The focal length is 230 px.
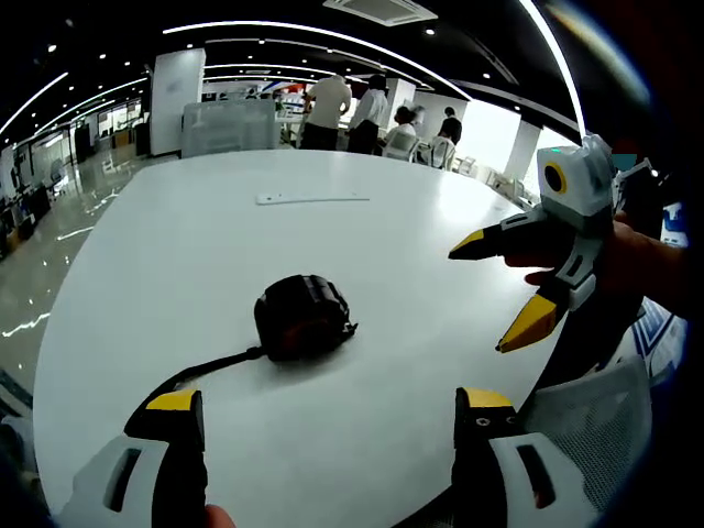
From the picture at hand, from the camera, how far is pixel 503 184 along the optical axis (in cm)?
382.0

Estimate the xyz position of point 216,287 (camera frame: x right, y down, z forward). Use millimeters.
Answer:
(-163, 12, 281)

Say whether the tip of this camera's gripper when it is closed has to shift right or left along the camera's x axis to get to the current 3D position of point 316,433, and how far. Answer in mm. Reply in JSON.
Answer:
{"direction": "left", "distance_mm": 24}

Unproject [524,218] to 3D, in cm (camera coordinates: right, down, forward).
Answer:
(17.9, -5.8, 16.9)

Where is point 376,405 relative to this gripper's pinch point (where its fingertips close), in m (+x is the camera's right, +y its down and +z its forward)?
(0.034, 0.068, 0.092)

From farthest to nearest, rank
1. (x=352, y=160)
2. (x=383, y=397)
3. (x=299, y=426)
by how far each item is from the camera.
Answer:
(x=352, y=160), (x=383, y=397), (x=299, y=426)

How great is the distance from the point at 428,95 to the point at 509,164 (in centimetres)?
314.7

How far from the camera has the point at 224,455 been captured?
14.1 centimetres

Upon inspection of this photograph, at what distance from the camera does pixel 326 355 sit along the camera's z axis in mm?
242

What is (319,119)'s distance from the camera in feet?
8.08

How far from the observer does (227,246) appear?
347mm

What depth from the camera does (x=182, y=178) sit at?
551 mm

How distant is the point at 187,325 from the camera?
22.9 cm

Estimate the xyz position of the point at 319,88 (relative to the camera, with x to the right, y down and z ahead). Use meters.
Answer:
(-0.243, -2.358, 2.193)

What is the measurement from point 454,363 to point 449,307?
104 mm

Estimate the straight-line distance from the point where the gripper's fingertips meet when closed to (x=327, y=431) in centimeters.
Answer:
10.4

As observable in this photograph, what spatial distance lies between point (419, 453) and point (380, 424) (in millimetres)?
53

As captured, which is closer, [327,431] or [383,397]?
[327,431]

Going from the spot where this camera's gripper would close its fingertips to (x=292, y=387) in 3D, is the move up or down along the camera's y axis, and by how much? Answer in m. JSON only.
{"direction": "down", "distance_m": 0.048}

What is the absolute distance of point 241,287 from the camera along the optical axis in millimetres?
291

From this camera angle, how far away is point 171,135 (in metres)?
3.39

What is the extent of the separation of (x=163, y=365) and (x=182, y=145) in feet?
3.52

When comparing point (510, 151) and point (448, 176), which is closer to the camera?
point (448, 176)

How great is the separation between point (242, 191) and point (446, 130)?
4110mm

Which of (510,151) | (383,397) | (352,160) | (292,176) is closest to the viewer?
(383,397)

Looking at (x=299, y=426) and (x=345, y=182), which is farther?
(x=345, y=182)

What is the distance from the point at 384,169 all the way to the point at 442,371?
0.89 m
